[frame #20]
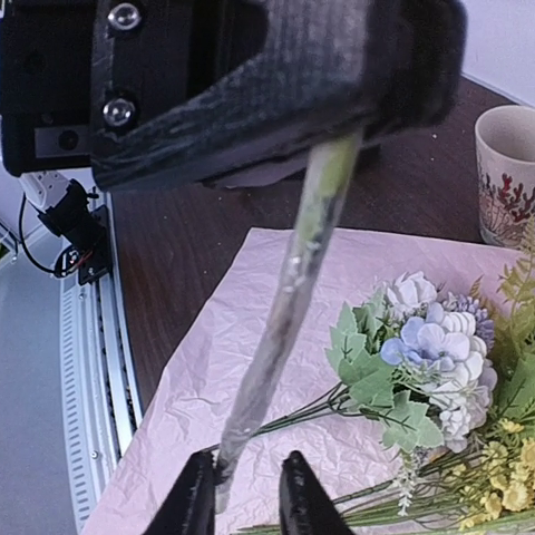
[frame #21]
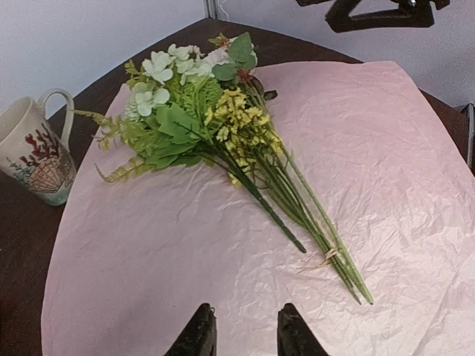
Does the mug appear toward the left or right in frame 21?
Left
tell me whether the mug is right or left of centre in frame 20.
Right
